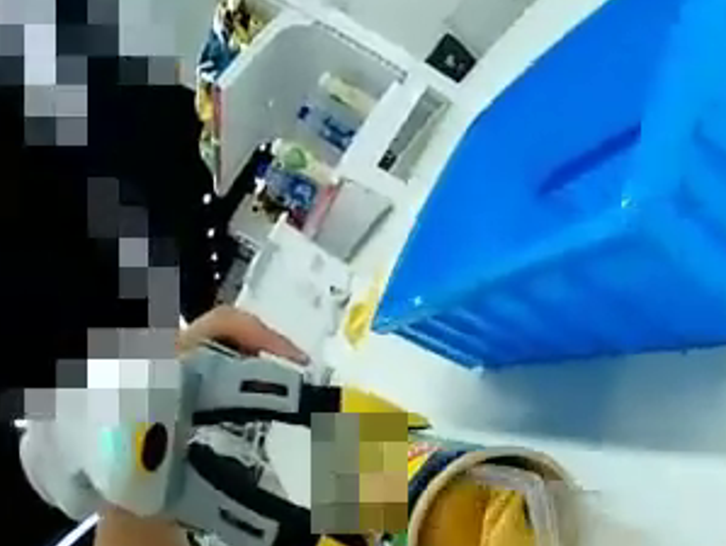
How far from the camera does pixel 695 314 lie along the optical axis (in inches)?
4.90

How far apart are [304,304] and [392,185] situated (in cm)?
34.2

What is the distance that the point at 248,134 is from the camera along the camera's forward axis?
5.112 ft

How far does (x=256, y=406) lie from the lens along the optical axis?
0.857ft

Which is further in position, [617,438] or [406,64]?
[406,64]

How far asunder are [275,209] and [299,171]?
1.275 feet

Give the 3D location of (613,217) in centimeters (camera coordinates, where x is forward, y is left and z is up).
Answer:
(10.4, -5.5, 1.4)

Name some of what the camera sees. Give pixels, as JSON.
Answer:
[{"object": "blue box", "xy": [598, 214]}]

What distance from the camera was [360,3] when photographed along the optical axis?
2847mm

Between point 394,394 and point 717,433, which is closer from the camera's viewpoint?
point 717,433

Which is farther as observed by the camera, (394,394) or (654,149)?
(394,394)

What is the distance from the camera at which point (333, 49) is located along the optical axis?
1.286 m

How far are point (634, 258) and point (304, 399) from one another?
19.0 cm

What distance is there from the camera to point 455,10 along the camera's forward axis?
8.461ft

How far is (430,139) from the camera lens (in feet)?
4.134

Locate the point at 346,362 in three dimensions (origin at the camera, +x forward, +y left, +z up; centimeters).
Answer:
(79.1, 2.9, -13.7)

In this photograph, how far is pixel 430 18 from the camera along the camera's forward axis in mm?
2686

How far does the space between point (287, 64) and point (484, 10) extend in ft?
5.330
